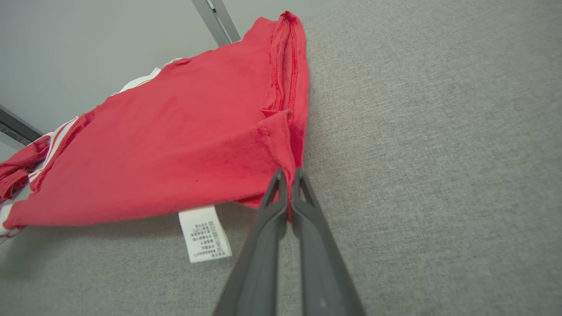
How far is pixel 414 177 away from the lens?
13.0cm

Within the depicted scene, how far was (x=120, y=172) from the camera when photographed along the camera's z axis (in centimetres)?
19.8

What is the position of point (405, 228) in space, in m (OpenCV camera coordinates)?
(0.068, 0.039, 0.118)

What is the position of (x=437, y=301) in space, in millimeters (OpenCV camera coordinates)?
(74, 68, 99)

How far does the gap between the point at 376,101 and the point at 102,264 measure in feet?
0.88

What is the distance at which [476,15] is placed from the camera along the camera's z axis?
0.626ft

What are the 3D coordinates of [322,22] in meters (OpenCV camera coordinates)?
(0.056, -0.182, 0.290)

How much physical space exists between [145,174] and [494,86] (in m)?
0.27

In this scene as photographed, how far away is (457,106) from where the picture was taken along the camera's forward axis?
0.14 metres

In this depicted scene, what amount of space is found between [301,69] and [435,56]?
4.43 inches

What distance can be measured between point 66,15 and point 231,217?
0.89m

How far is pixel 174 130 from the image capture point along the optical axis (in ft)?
0.70

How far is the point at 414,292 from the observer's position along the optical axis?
10.4cm

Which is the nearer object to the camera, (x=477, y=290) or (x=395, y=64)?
(x=477, y=290)

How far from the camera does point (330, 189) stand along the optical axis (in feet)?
0.47

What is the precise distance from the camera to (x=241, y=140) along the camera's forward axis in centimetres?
14.9

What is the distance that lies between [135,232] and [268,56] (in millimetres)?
221

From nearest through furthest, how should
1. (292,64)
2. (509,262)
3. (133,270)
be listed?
(509,262) → (133,270) → (292,64)

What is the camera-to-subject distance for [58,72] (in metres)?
0.73

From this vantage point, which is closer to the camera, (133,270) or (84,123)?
(133,270)

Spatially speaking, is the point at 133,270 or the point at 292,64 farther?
the point at 292,64

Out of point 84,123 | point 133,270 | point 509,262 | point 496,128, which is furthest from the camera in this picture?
point 84,123

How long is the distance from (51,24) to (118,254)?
87.0 centimetres
